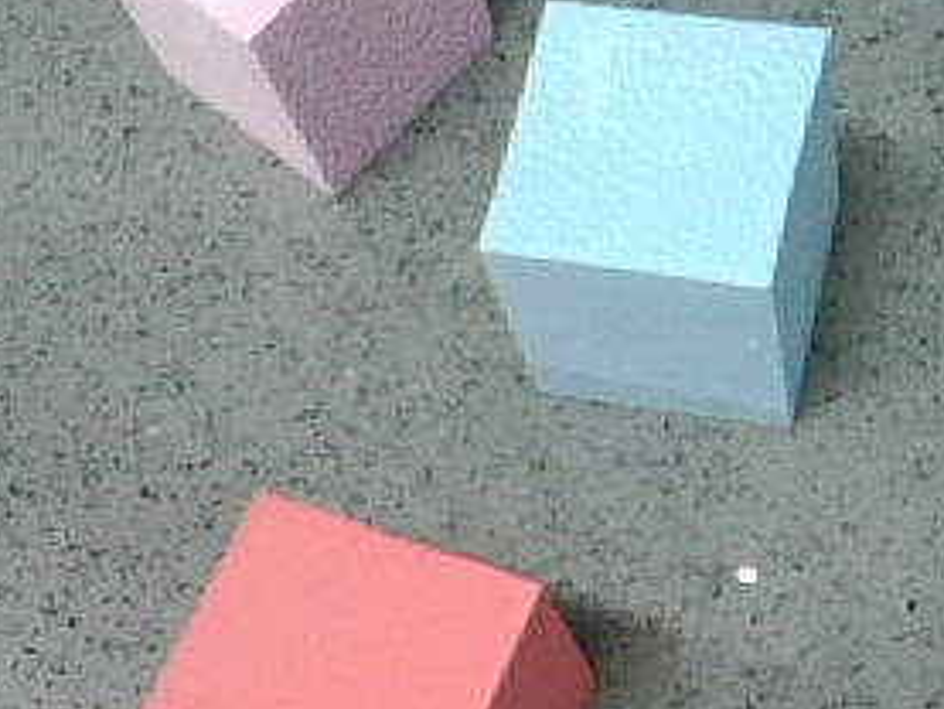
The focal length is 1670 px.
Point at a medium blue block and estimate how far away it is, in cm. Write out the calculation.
Pixel: (659, 226)
Edge pixels: (634, 404), (687, 19)
Size in pixels = sqrt((687 - 634)^2 + (404 - 19)^2) = 389 px
True size ≈ 8.2 cm
Depth = focal length * true size / size in pixels = 1670 * 8.2 / 389 = 35.2 cm
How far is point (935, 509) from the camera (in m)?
0.365
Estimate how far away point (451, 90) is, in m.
0.418
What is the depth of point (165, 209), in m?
0.416
